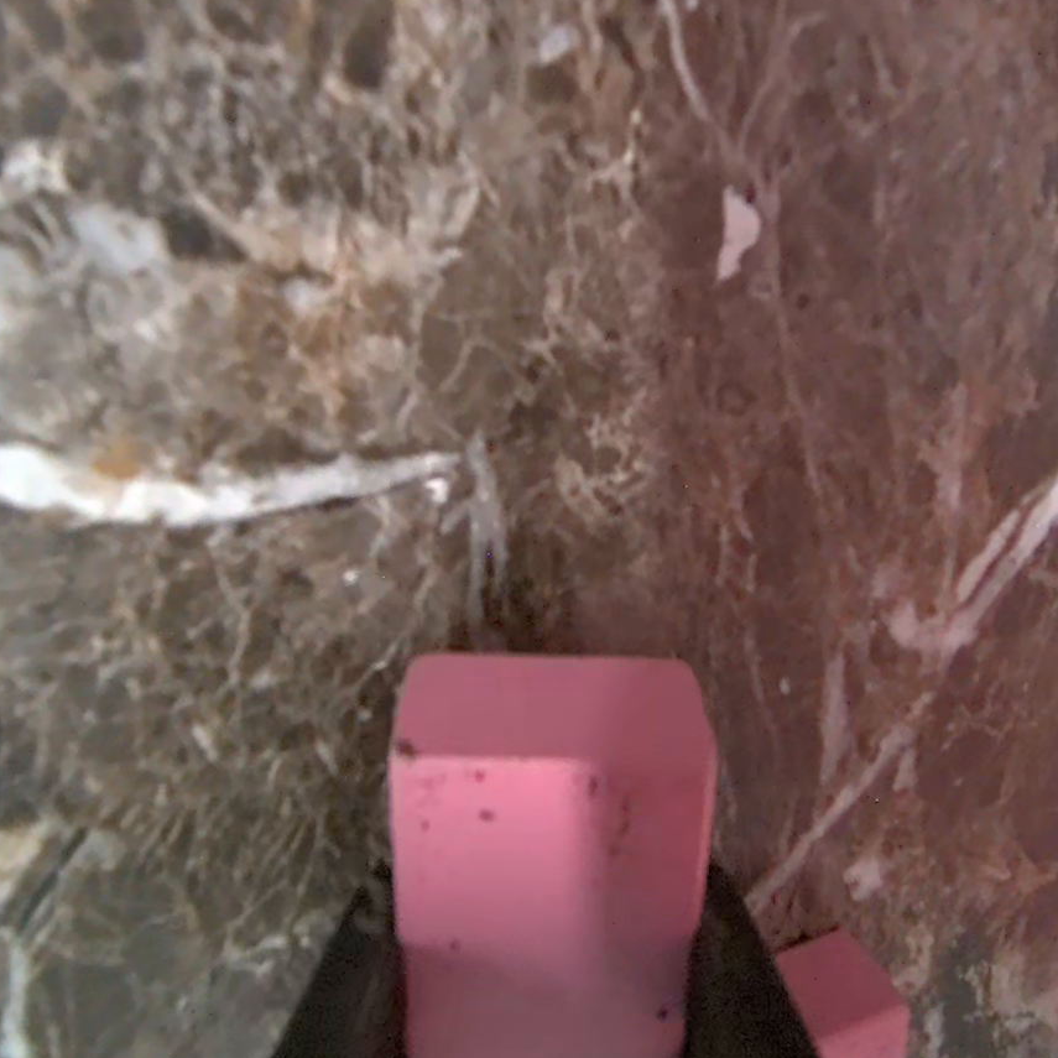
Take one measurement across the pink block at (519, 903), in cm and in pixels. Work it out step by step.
Actual size: about 2.9 cm
Edge pixels: (395, 903), (701, 903)
Size in pixels = 701 - 395 = 306 px
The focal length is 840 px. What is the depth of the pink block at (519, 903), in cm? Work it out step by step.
Distance from the camera = focal length * actual size / size in pixels = 840 * 2.9 / 306 = 8.0 cm
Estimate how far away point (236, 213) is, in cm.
7.6
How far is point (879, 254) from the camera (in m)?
0.104
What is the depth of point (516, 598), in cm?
9.8
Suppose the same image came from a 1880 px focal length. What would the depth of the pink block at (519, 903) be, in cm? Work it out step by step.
Distance from the camera = focal length * actual size / size in pixels = 1880 * 2.9 / 306 = 17.8 cm
